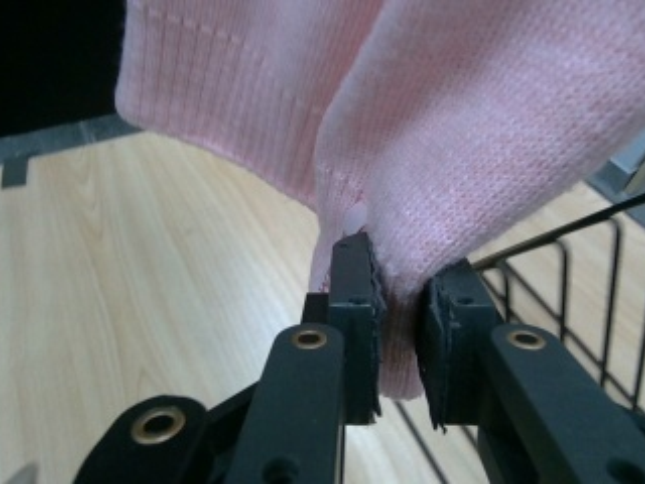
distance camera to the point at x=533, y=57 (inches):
3.0
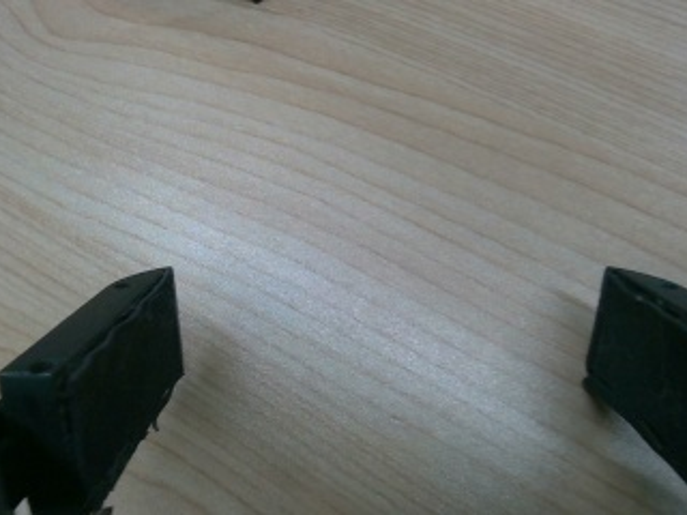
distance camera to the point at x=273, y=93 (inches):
5.1
